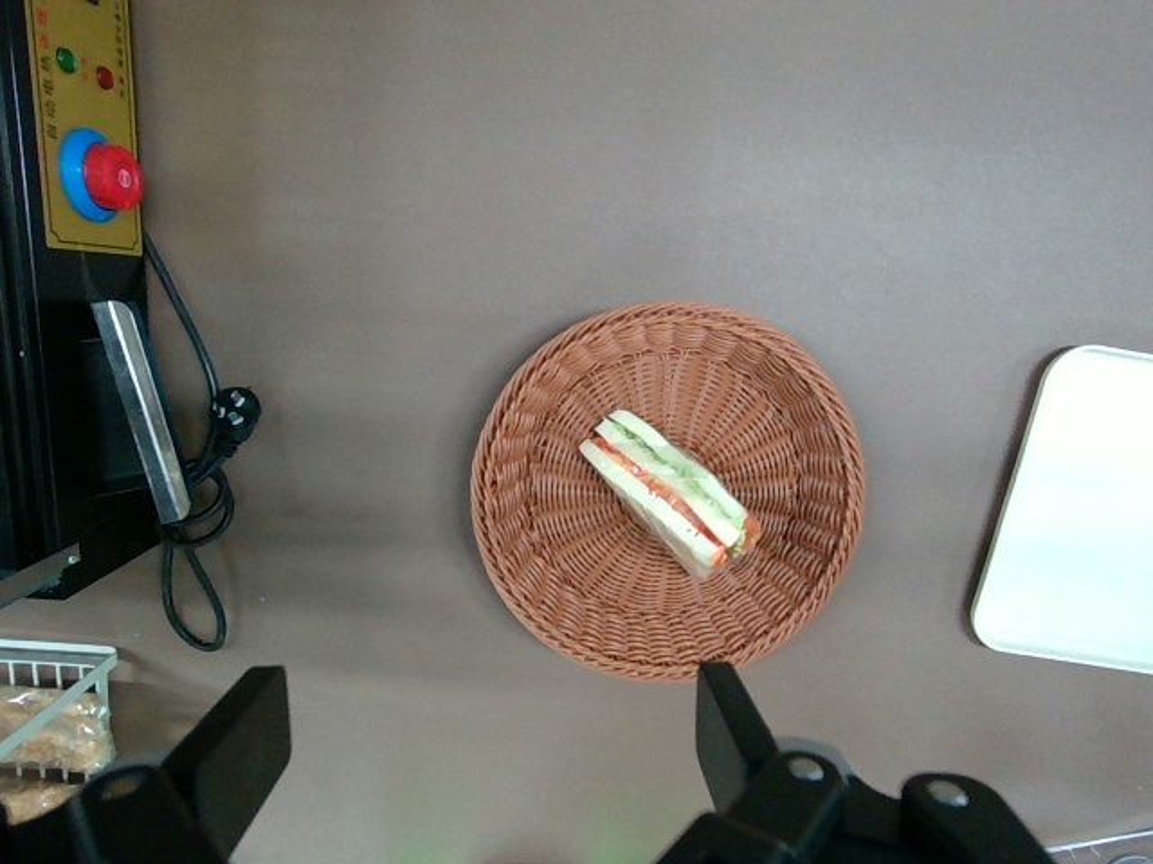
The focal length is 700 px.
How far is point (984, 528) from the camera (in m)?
0.58
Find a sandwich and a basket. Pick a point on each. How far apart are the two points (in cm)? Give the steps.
Sandwich: pixel (662, 490), depth ≈ 50.0 cm
Basket: pixel (541, 560), depth ≈ 56.7 cm
Offset in the image plane ≈ 10.9 cm
Depth offset = 56.7 − 50.0 = 6.7 cm
Distance = √(offset in the image plane² + depth offset²) = √(10.9² + 6.7²) = 12.8 cm
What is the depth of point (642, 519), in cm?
55.0
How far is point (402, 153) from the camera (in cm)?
52.1
